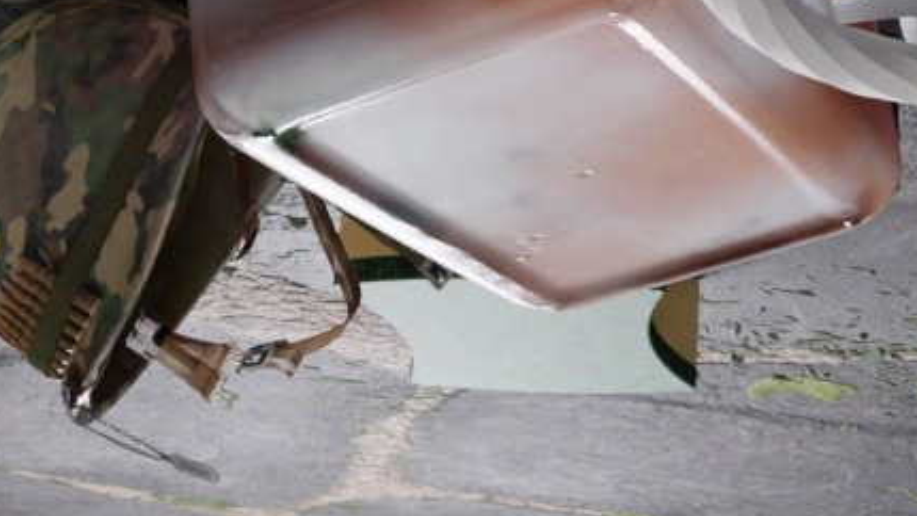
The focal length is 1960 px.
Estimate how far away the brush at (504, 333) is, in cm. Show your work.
Edges: (364, 299), (696, 359)
True size across the line of sight: about 21.2 cm
Size in the image = sqrt((696 - 364)^2 + (359 - 299)^2) = 337 px
Distance from the camera = focal length * true size / size in the image = 1960 * 21.2 / 337 = 123.3 cm
